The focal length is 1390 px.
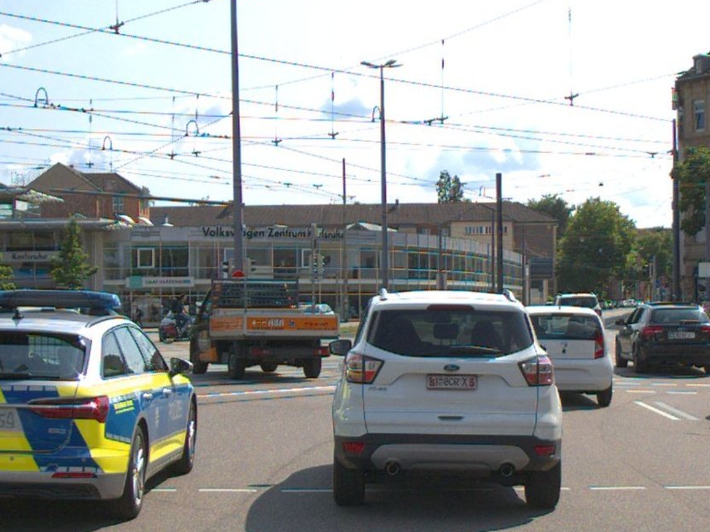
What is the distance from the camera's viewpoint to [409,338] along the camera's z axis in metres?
10.2

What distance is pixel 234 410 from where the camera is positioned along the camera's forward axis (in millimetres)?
20060

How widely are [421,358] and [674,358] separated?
19.2 meters

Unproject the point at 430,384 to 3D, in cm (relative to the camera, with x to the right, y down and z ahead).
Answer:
(55, 83, 1015)

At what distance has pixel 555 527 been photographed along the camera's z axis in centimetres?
988

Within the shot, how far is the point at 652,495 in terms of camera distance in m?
11.7

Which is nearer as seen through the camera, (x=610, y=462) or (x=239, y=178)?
(x=610, y=462)

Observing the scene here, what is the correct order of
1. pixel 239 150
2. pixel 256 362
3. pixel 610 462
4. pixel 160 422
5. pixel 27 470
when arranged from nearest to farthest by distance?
pixel 27 470
pixel 160 422
pixel 610 462
pixel 256 362
pixel 239 150

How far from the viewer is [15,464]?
9.19 metres

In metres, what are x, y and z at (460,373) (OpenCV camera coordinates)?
(0.77, 0.75, 10.10)

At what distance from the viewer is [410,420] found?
10068 millimetres

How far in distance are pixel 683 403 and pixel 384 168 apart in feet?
188

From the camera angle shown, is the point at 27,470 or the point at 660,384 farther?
the point at 660,384

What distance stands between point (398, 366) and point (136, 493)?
210cm

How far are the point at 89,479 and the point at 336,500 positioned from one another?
2534 mm

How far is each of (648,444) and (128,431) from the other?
27.1 feet

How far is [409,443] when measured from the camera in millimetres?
10058

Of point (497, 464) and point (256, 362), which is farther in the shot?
point (256, 362)

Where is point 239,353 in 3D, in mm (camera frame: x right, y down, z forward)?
(-2298, 1653, 27600)

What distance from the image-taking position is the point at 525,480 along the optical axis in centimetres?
1066

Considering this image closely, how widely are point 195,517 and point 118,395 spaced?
1.20 metres

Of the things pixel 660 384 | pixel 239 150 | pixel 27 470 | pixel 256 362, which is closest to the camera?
pixel 27 470

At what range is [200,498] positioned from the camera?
36.9 ft
